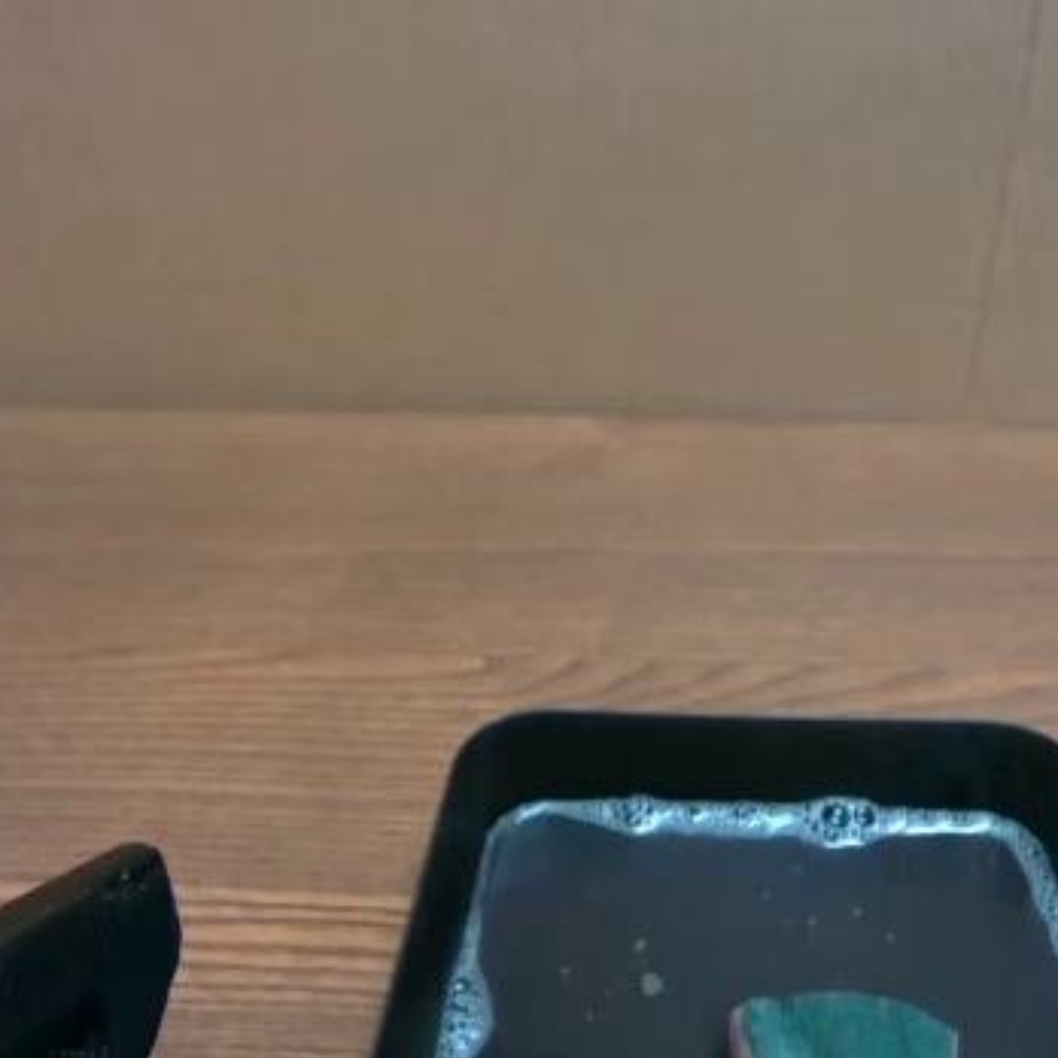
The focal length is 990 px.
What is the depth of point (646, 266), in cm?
58.0
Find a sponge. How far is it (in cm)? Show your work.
Location: (825, 1044)
Opposite edges: (734, 1042), (956, 1042)
Span in the image = 956 − 734 = 222 px
Actual span ≈ 5.1 cm
Depth = focal length × actual span ÷ span in the image = 990 × 5.1 ÷ 222 = 22.7 cm
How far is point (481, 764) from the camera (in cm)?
29.8
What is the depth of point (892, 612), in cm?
43.2
